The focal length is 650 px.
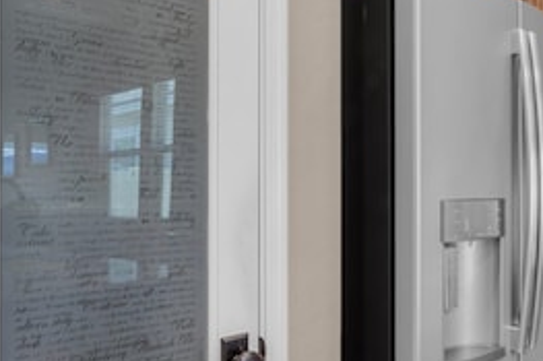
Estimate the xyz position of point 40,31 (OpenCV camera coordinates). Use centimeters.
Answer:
(-34, -22, 98)

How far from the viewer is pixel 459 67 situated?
168cm

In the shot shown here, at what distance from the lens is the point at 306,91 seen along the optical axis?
138cm

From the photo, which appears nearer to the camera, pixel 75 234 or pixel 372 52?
pixel 75 234

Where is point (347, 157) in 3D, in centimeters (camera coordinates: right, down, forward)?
(21, -6, 173)

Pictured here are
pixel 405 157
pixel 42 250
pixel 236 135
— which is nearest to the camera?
pixel 42 250

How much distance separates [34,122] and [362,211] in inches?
37.3

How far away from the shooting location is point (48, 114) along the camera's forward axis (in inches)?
38.5

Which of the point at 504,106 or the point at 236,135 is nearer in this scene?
the point at 236,135

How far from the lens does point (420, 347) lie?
5.15 ft

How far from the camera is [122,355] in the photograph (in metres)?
1.07

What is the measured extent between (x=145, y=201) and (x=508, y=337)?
1.20 m

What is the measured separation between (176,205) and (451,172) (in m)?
0.81

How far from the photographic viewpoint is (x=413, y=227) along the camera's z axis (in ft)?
5.16

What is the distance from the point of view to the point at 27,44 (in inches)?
37.8

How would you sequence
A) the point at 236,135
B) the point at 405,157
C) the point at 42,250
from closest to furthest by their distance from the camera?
1. the point at 42,250
2. the point at 236,135
3. the point at 405,157

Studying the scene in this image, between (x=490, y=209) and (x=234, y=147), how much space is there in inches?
34.2

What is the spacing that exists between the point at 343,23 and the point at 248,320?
889 mm

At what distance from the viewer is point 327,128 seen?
4.68ft

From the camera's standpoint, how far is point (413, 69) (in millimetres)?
1591

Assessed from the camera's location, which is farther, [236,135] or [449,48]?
[449,48]

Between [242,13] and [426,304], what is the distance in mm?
834

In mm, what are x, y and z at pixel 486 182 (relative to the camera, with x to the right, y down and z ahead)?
(593, 6, 1751)
